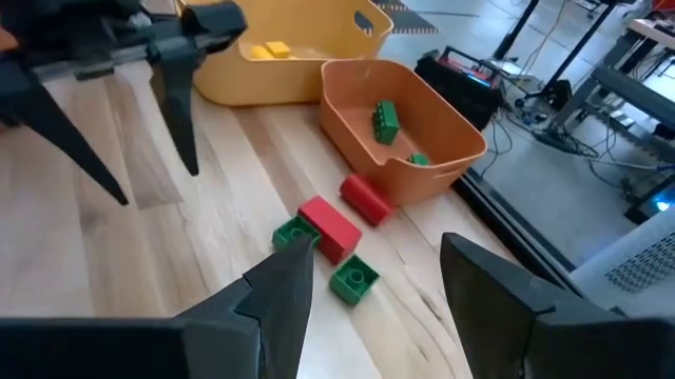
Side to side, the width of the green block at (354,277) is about 3.1cm.
